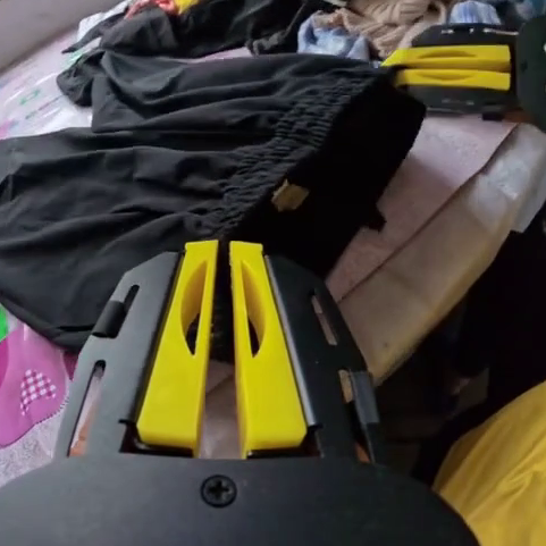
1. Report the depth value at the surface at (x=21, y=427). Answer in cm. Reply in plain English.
Approximately 25.2 centimeters.
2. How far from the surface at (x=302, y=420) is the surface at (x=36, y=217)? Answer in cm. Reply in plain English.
The distance is about 52.6 centimeters.
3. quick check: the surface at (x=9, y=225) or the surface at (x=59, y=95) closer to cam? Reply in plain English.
The surface at (x=9, y=225).
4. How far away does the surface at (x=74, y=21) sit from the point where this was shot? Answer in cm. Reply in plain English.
Roughly 148.2 centimeters from the viewpoint.
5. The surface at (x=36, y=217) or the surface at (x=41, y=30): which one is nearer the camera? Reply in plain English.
Pretty sure it's the surface at (x=36, y=217).
